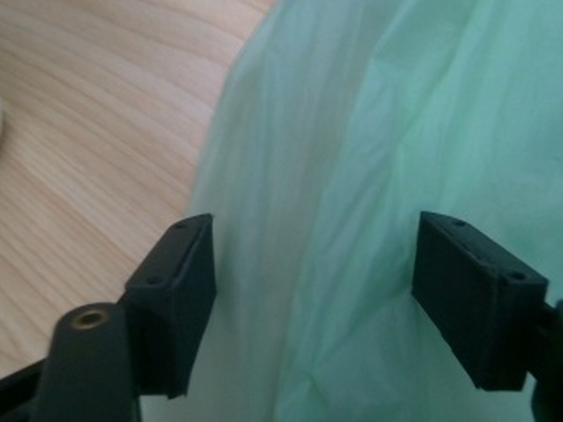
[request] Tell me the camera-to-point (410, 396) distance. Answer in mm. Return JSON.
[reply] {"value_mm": 84}
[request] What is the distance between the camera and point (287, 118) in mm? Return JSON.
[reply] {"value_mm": 109}
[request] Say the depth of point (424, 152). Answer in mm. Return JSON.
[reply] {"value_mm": 106}
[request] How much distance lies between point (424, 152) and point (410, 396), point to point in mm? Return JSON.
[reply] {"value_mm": 62}
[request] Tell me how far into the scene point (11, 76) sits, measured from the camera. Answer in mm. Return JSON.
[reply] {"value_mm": 136}
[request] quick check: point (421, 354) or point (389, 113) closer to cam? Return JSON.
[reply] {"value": "point (421, 354)"}
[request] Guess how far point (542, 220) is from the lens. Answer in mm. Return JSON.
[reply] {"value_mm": 97}
